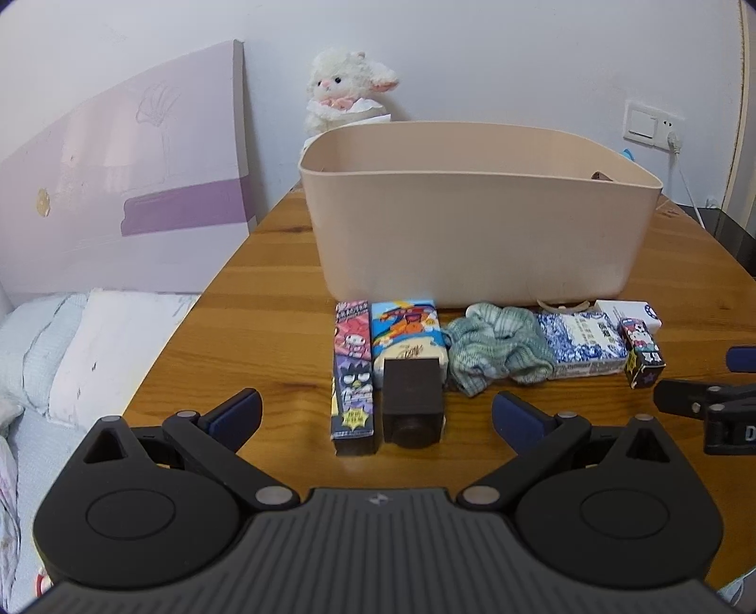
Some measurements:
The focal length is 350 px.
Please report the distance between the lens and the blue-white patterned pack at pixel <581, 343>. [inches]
Around 8.5 inches
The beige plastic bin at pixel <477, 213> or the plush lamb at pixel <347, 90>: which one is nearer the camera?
The beige plastic bin
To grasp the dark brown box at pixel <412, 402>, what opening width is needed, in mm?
Around 34 millimetres
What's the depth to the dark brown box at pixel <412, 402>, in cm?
Around 18.0 centimetres
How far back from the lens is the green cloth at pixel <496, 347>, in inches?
Around 7.2 inches
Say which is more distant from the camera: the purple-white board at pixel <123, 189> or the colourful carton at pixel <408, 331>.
The purple-white board
